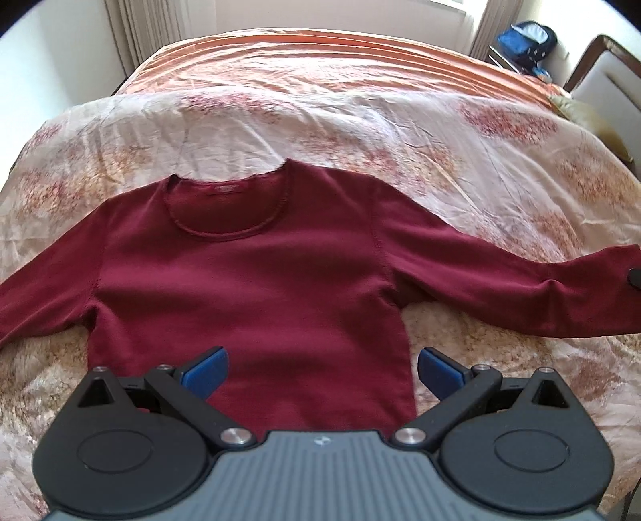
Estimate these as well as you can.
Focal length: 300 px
Which is nearer to us in this shot, the dark red long-sleeved sweater seen at column 248, row 273 or point column 460, row 66? Answer: The dark red long-sleeved sweater seen at column 248, row 273
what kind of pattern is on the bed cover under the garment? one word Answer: floral
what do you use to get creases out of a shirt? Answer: an iron or steamer
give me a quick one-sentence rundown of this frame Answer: A long-sleeved top is spread out flat on a bed, with a two-fingered gripper in the foreground and a backpack in the far corner.
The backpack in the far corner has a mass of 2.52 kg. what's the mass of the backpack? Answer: The backpack's mass is 2.52 kg.
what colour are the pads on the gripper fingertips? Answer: blue
